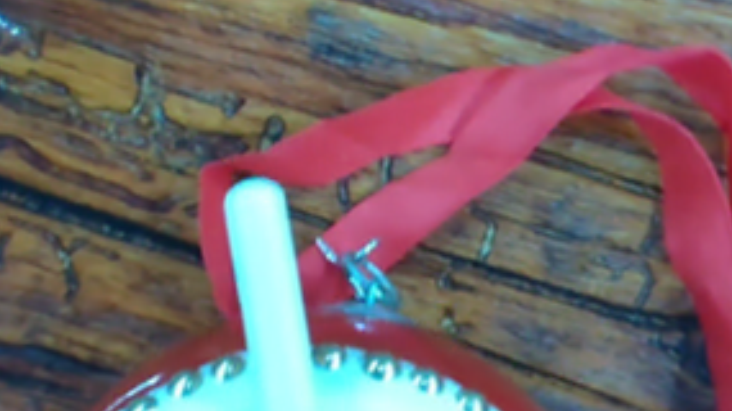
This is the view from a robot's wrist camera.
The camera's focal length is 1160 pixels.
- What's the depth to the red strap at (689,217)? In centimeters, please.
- That's 40.7 cm.
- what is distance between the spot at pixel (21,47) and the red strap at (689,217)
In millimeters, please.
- Close to 246 mm.
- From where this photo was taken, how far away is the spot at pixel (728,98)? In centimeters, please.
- Approximately 40.2 cm.
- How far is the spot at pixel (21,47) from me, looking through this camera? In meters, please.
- Roughly 0.420 m from the viewpoint.
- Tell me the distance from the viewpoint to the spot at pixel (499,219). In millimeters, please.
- Estimated at 415 mm.
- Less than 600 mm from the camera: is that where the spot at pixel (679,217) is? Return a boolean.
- True
